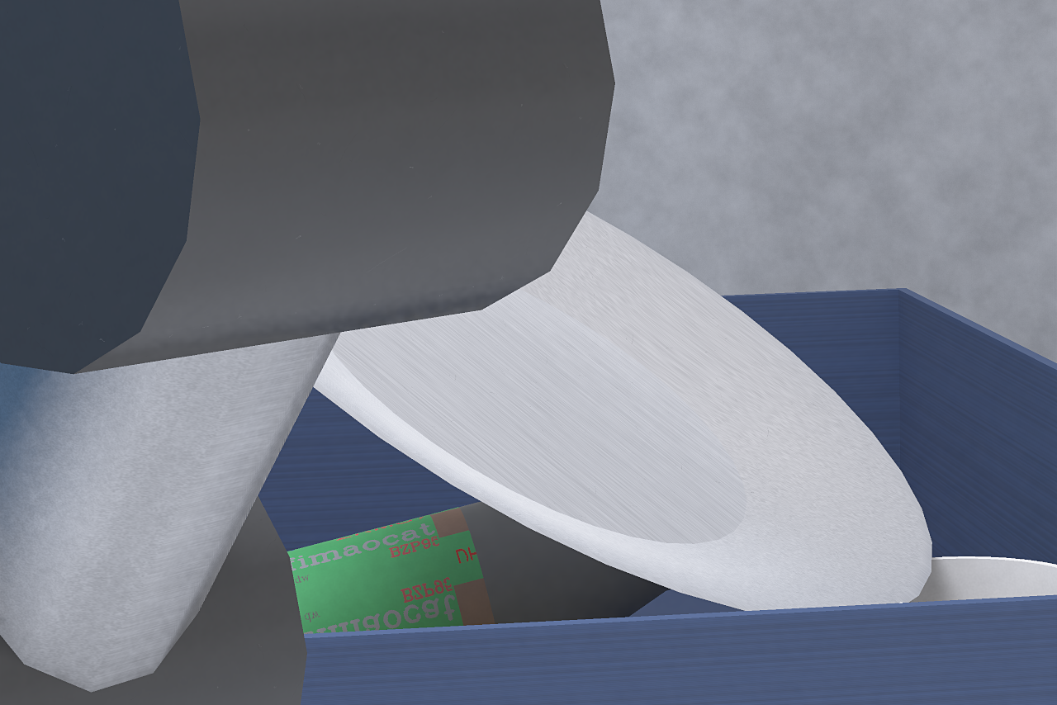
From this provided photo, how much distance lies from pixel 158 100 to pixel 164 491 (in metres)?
0.079

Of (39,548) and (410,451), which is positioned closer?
(39,548)

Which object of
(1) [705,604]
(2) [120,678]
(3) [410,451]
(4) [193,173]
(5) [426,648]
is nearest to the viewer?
(4) [193,173]

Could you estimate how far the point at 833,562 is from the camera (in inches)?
36.33

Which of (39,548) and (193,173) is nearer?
(193,173)

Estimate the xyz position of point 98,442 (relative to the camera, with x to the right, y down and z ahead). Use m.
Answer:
(-0.063, 0.013, 0.452)

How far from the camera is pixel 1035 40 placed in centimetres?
400.9

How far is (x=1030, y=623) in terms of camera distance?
2.436ft

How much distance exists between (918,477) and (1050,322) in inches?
109.78

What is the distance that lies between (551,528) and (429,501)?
19.71 inches

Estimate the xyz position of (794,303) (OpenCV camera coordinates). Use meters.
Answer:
(0.115, -0.021, 1.335)

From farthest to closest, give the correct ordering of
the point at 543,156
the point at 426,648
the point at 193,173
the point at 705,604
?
the point at 705,604 > the point at 426,648 > the point at 543,156 > the point at 193,173

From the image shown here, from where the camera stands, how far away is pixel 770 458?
0.986m

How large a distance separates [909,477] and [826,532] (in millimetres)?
395

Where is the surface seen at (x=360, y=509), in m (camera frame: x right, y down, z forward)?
(-0.072, 0.067, 1.326)

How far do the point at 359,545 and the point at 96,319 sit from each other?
0.633 meters

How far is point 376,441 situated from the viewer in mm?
1322

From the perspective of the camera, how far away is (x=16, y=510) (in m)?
0.460

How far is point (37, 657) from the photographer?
18.72 inches

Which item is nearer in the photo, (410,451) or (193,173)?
(193,173)

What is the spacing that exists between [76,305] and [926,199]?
3712mm

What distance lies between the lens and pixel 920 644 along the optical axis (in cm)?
74.0

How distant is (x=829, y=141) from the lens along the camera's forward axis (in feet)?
13.468
